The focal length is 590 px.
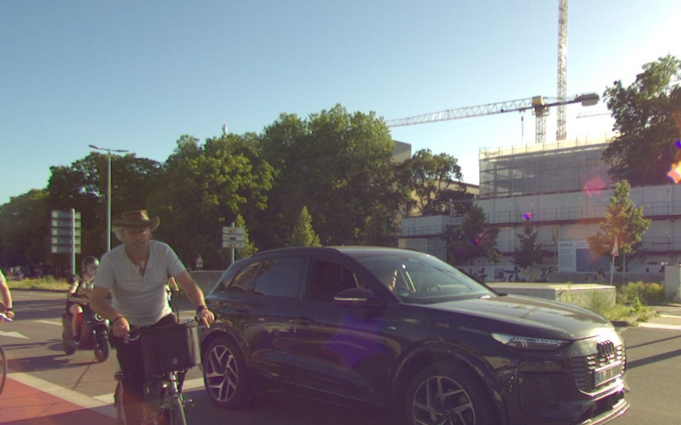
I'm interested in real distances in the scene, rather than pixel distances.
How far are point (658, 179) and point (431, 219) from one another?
3031 cm

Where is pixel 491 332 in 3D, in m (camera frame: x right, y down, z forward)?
(1.12, 0.87, 4.27)

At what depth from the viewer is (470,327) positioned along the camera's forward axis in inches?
167

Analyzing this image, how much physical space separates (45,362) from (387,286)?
666cm

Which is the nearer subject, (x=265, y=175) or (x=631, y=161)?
(x=631, y=161)

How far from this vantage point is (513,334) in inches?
170

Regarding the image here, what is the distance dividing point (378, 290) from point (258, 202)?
242 feet

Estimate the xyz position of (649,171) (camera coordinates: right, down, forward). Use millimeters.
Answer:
(28359, -3720, 52049)

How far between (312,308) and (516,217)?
53904 mm

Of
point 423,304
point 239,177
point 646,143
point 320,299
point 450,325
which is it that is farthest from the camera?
point 239,177

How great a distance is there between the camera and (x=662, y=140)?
53.4 meters

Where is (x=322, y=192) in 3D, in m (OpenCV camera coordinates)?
(-2.27, -2.60, 81.25)

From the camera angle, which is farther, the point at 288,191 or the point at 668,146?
the point at 288,191

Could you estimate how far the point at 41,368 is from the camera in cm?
931

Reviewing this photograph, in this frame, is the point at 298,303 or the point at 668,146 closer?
the point at 298,303

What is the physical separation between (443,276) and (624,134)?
58.0m

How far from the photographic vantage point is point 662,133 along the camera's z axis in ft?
176

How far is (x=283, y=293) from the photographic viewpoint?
5.95 meters

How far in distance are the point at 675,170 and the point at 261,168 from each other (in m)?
48.3

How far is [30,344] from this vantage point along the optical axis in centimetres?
1246

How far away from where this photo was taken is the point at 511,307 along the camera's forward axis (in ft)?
15.9

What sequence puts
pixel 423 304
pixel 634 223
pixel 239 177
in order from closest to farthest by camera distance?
pixel 423 304 → pixel 634 223 → pixel 239 177

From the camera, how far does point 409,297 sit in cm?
506
